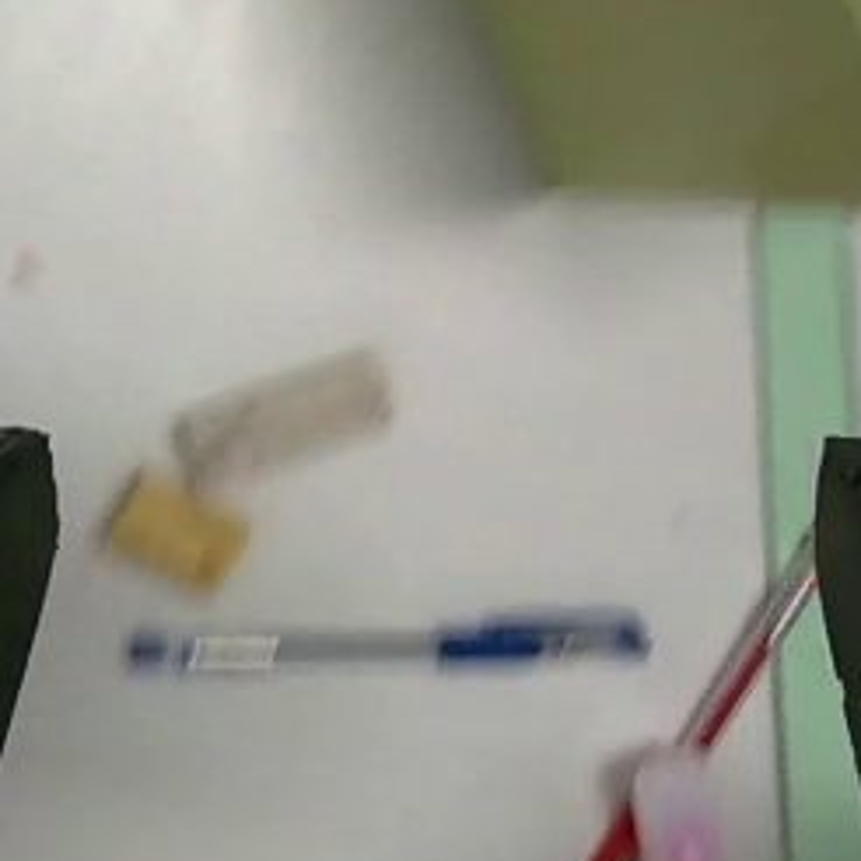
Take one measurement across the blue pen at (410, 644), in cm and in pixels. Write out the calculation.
Actual span ≈ 14.8 cm
Edge pixels: (131, 659), (645, 633)
Span in pixels = √((645 − 131)² + (659 − 633)²) = 515 px
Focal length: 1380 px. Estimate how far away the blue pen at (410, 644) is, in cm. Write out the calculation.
Depth = focal length × actual span / span in pixels = 1380 × 14.8 / 515 = 39.7 cm
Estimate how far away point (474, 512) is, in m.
0.388
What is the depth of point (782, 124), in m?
0.259
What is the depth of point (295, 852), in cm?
38.0
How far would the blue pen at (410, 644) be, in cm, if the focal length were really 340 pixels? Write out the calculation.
Depth = focal length × actual span / span in pixels = 340 × 14.8 / 515 = 9.8 cm
